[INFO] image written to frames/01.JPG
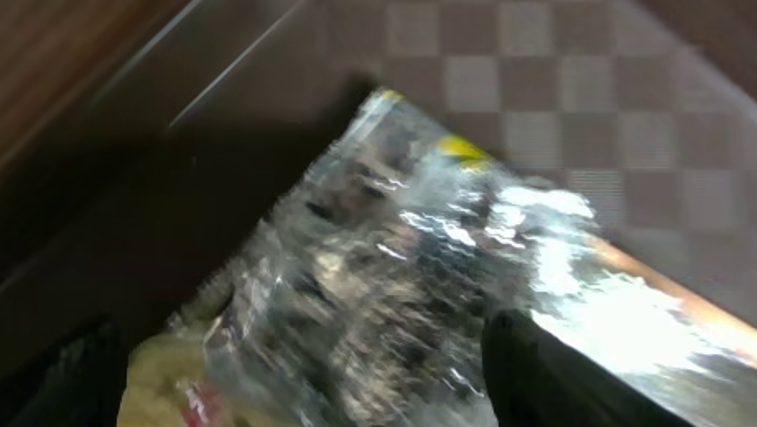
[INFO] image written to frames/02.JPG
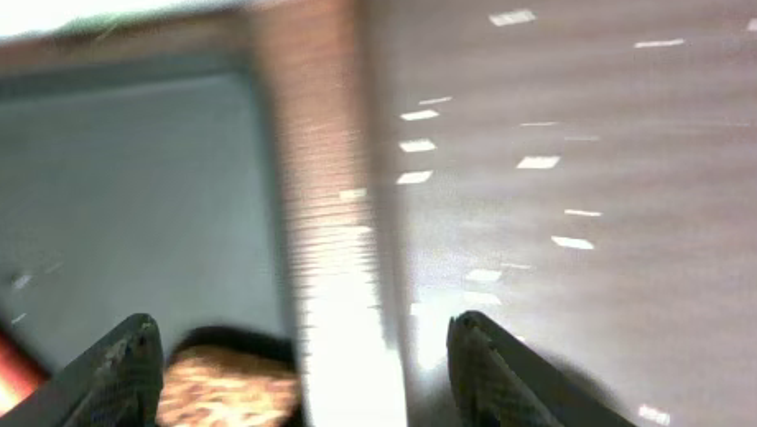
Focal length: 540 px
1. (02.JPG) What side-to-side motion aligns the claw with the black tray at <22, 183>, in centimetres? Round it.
13 cm left
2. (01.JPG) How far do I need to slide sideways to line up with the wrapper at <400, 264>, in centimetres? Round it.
2 cm right
